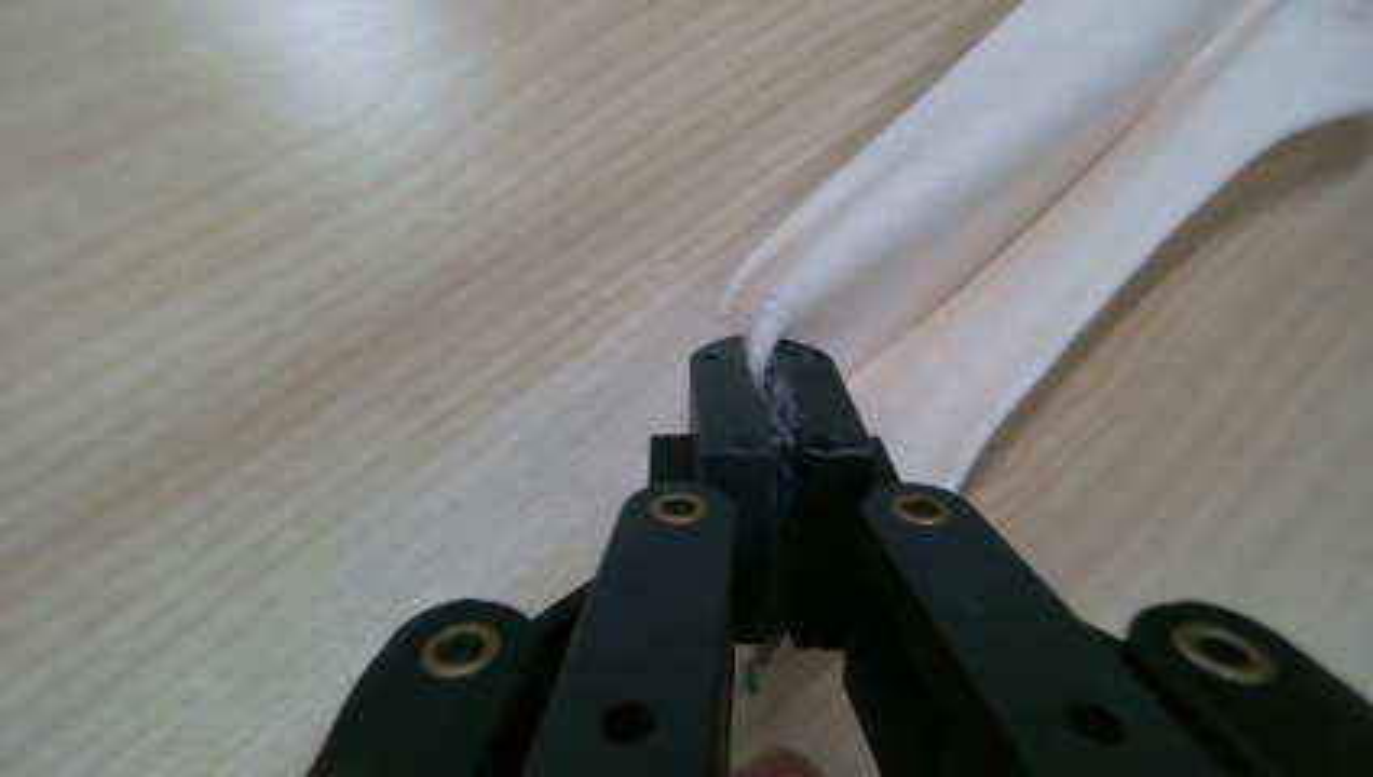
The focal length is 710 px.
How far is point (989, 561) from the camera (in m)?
0.07
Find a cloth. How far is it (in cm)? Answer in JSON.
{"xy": [940, 267], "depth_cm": 12.2}
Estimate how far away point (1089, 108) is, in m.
0.14
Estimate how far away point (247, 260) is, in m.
0.13
